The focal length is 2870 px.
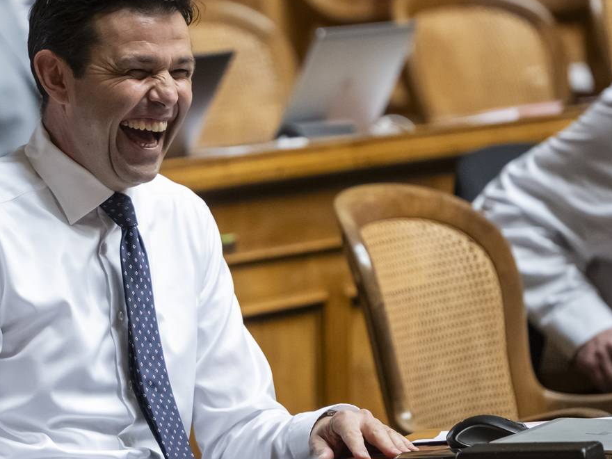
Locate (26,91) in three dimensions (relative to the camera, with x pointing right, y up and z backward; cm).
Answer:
(-76, 38, -780)

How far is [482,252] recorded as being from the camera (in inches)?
222

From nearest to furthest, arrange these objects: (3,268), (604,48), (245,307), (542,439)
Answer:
(542,439)
(3,268)
(245,307)
(604,48)

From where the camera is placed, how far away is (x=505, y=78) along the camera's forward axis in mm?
10196

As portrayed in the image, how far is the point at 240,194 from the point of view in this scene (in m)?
6.41

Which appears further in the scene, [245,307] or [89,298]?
[245,307]

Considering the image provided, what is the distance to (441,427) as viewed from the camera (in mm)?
5393

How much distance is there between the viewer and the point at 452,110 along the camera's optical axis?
1010cm

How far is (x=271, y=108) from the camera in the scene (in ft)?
30.6

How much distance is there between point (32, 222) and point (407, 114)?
7.53m

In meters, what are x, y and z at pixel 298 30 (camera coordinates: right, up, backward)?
(-0.03, 0.79, -11.39)

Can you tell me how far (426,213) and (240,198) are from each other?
34.3 inches

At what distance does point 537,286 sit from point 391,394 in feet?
2.67

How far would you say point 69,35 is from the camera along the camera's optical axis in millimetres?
3916

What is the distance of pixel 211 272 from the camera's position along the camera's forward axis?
14.1 feet

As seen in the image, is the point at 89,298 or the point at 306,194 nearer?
the point at 89,298

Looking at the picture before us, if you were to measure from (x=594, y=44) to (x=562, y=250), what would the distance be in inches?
239

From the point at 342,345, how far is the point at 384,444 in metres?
2.99

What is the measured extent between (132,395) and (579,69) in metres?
7.60

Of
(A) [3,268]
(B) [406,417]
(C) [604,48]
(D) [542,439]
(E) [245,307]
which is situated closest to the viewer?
(D) [542,439]

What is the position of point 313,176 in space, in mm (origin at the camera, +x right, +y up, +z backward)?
(17, 123, -6714)

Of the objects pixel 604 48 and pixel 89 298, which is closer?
pixel 89 298

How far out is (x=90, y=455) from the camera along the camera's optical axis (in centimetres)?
386
